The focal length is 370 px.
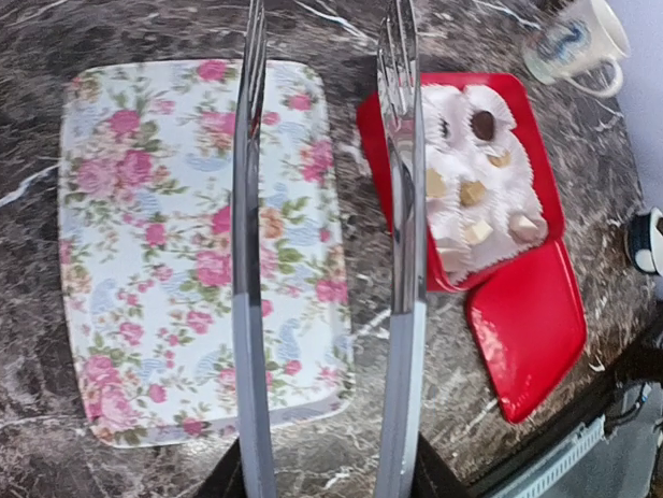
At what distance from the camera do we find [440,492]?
2.63 inches

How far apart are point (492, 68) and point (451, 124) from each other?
14.9 centimetres

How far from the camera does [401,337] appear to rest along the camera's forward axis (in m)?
0.071

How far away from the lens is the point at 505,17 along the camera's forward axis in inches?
16.75

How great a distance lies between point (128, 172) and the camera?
0.246 m

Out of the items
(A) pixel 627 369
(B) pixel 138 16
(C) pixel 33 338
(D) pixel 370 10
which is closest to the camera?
(C) pixel 33 338

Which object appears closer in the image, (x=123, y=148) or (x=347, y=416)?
(x=123, y=148)

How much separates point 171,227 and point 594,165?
0.589 meters

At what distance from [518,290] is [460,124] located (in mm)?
193

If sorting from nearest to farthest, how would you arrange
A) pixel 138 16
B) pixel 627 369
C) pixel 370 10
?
pixel 138 16, pixel 370 10, pixel 627 369

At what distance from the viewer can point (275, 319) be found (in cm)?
28.0

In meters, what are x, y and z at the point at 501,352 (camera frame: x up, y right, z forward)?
(-0.112, 0.186, 0.364)

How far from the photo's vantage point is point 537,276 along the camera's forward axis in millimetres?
393

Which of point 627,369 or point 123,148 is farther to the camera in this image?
point 627,369

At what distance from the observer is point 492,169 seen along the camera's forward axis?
0.353 meters

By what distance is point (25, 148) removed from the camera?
217 mm

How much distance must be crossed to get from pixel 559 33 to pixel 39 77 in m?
0.572

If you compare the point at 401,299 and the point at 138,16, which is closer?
the point at 401,299

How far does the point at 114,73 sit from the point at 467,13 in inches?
16.64

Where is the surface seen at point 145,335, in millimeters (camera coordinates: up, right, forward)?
(-64, -137, 244)

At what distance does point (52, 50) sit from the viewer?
0.225 meters

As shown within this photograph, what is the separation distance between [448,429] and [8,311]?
41.8 centimetres

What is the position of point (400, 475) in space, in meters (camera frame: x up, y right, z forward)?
(-0.049, 0.015, 0.068)
